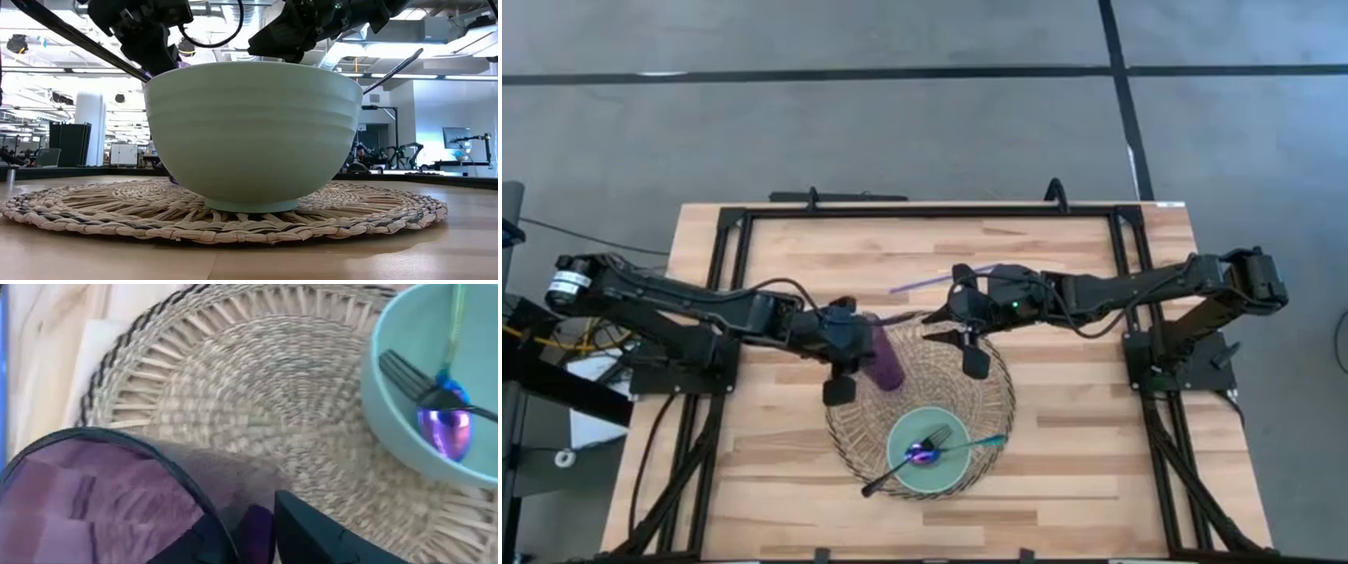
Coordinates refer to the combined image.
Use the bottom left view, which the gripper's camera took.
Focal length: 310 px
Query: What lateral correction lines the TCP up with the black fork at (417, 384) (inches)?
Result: 5.2 inches right
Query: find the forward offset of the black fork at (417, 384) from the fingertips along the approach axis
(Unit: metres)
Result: about 0.142 metres
